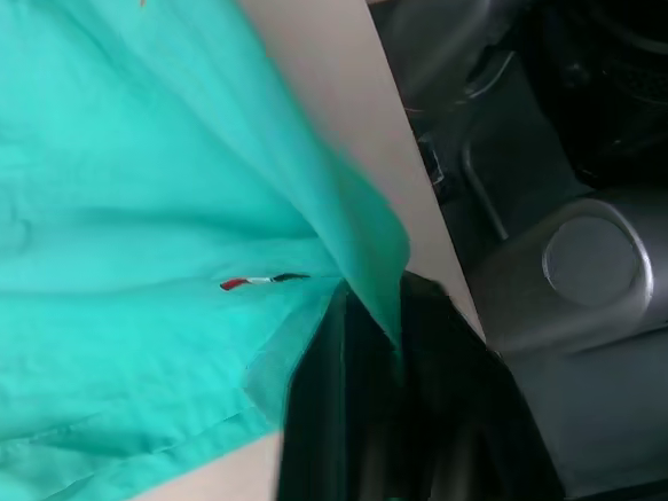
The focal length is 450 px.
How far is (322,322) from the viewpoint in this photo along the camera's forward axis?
0.234ft

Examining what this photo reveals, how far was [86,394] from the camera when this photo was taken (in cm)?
16.5

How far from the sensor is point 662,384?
0.815 metres

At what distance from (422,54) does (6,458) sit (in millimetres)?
397

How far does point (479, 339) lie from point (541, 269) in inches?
11.21

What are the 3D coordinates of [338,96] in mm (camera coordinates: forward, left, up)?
(171, -2, 58)

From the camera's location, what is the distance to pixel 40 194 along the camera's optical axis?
0.178 metres

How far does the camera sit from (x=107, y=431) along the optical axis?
0.161 metres

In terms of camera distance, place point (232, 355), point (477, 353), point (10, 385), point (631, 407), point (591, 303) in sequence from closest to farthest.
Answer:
point (477, 353) < point (232, 355) < point (10, 385) < point (591, 303) < point (631, 407)

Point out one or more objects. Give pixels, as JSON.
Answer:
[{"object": "hem", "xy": [368, 248]}]

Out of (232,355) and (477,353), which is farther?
(232,355)

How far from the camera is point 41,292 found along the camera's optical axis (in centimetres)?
17.1

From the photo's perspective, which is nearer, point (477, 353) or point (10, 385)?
point (477, 353)

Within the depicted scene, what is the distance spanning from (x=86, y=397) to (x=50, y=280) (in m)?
0.046

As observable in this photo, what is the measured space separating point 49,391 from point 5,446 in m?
0.027

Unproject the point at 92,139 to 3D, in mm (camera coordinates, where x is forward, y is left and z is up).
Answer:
(174, 93, 43)

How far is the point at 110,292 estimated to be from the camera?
0.160 meters

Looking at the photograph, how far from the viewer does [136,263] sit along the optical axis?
0.502 feet
